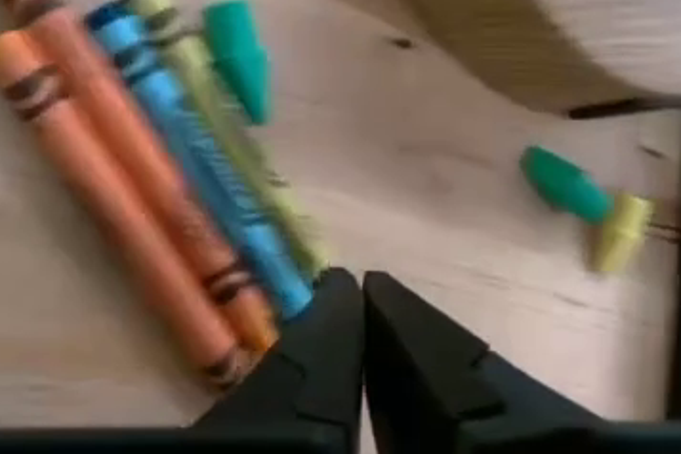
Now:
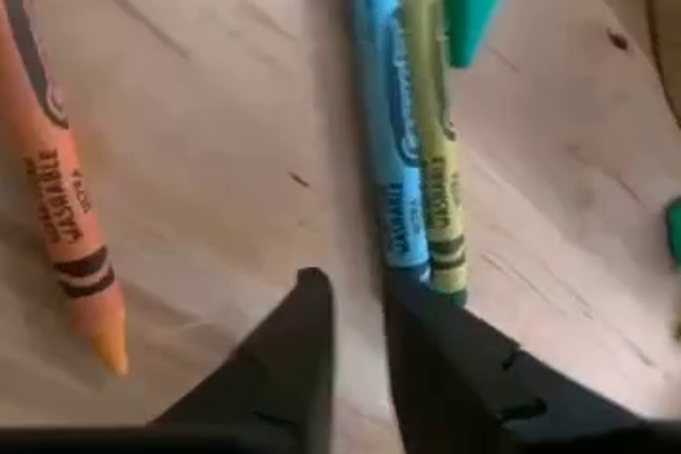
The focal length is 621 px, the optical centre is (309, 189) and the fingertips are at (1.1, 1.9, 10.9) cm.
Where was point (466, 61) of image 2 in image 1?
[264, 116]
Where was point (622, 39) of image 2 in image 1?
[404, 40]
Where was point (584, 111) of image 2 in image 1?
[402, 111]
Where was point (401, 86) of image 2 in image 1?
[210, 161]
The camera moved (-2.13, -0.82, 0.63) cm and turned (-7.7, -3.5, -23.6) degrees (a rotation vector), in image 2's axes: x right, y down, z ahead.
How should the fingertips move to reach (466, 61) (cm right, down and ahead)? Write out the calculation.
In image 1: (264, 116)
Lens distortion: small
Without the rotation = (264, 116) rotated by (7.7, 3.5, 23.6) degrees = (351, 27)
Shift in x = 351 - 466 = -115 px
Pixels from centre = 351 - 309 = 42 px
Depth = (focal length × move right - pixels from centre × move ahead) / shift = (621 × (-2.13) - 42 × 0.63) / (-115) = (-1322.73 - 26.46) / (-115) = -1349.19 / (-115) = 11.7 cm
Right of the camera = (x - centre x) × depth / focal length = (466 - 309) × 11.7 / 621 = 3.0 cm
Down from the camera = (y - centre y) × depth / focal length = (61 - 189) × 11.7 / 621 = -2.4 cm
Offset = (right, down, depth) - fingertips = (3.0, -2.4, 11.7) - (1.1, 1.9, 10.9) = (1.9, -4.3, 0.8) cm
Between the fingers? no
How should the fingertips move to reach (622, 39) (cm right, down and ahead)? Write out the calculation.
In image 1: (404, 40)
Lens distortion: small
Without the rotation = (404, 40) rotated by (7.7, 3.5, 23.6) degrees = (519, 10)
Shift in x = 519 - 622 = -103 px
Pixels from centre = 519 - 309 = 210 px
Depth = (focal length × move right - pixels from centre × move ahead) / shift = (621 × (-2.13) - 210 × 0.63) / (-103) = (-1322.73 - 132.3) / (-103) = -1455.03 / (-103) = 14.1 cm
Right of the camera = (x - centre x) × depth / focal length = (622 - 309) × 14.1 / 621 = 7.1 cm
Down from the camera = (y - centre y) × depth / focal length = (39 - 189) × 14.1 / 621 = -3.4 cm
Offset = (right, down, depth) - fingertips = (7.1, -3.4, 14.1) - (1.1, 1.9, 10.9) = (6.0, -5.3, 3.2) cm
Between the fingers? no
